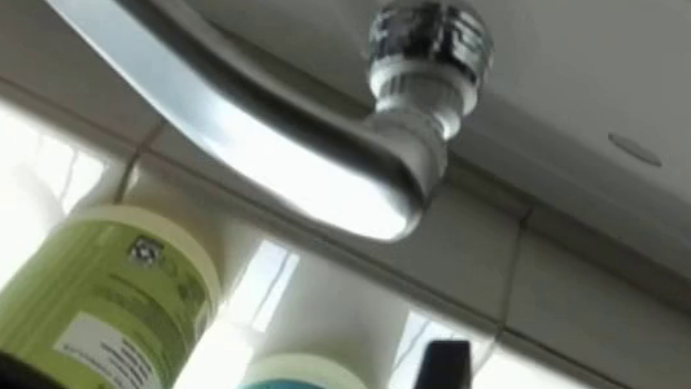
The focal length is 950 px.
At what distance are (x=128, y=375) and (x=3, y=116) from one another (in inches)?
4.13

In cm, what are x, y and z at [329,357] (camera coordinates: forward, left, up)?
(41.1, 0.6, -6.9)

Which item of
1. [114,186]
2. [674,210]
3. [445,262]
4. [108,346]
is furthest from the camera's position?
[674,210]

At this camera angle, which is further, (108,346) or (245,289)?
(245,289)

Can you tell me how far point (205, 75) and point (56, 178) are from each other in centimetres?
14.3

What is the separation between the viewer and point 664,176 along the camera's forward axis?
473 mm

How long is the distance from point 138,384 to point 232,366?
0.083 metres

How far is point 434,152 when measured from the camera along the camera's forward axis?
267mm

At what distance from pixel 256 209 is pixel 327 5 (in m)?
0.116

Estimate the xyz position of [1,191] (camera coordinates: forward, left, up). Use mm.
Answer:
(390, 124, 0)

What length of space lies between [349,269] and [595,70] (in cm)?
19.4

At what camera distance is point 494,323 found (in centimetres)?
40.6

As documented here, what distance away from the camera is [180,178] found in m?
0.383

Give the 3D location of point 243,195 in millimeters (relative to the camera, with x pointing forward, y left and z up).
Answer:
(392, 39, -1)

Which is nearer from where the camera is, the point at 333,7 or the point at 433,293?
the point at 433,293

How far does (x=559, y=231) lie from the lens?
1.594 feet

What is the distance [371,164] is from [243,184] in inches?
6.02

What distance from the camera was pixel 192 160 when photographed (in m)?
0.391

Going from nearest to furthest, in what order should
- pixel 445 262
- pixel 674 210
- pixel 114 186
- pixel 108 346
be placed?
pixel 108 346 < pixel 114 186 < pixel 445 262 < pixel 674 210

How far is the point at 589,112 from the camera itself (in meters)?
0.476

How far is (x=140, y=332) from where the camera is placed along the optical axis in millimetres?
356

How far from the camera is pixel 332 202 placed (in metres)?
0.255
